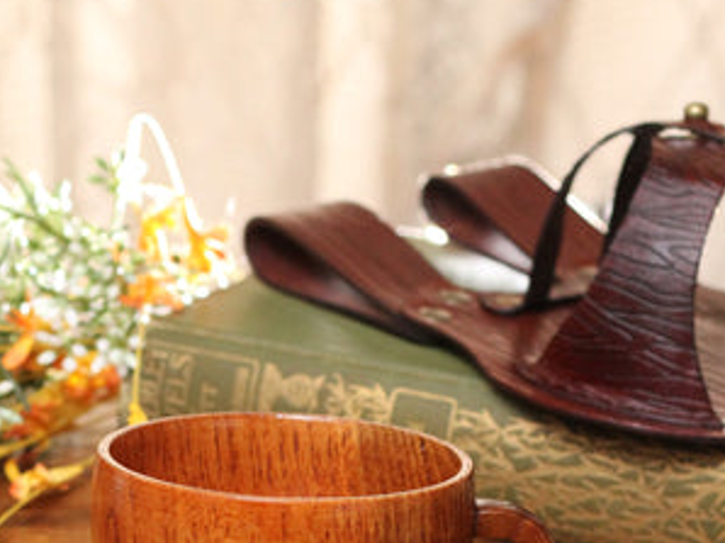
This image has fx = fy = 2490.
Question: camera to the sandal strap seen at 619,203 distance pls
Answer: It's roughly 748 mm from the lens.

